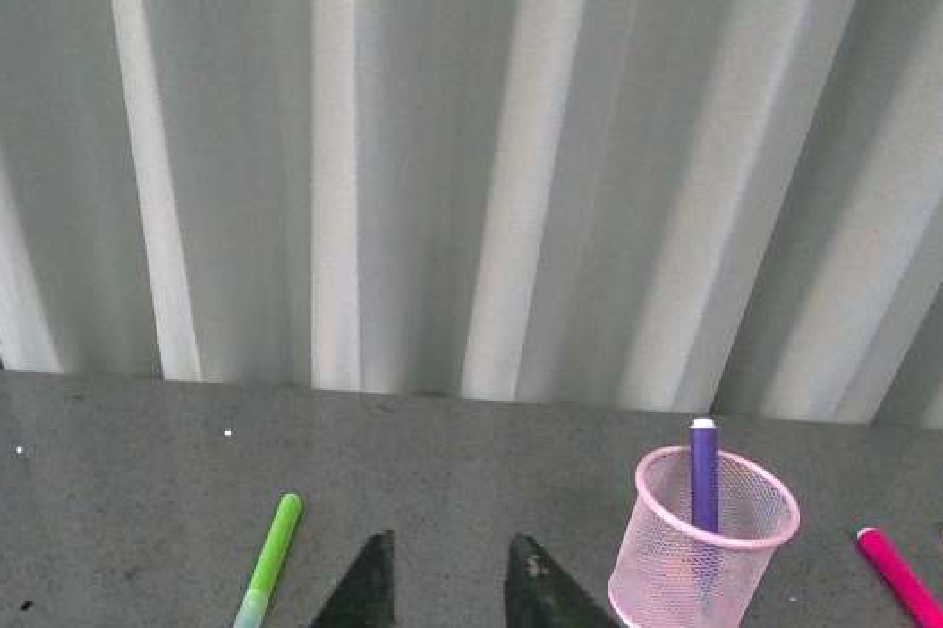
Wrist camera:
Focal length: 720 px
[INFO] end effector lateral offset to the green marker at (246, 625): Left by 87 millimeters
[INFO] the green marker at (246, 625) offset from fingertips along pointing direction: 227 millimeters
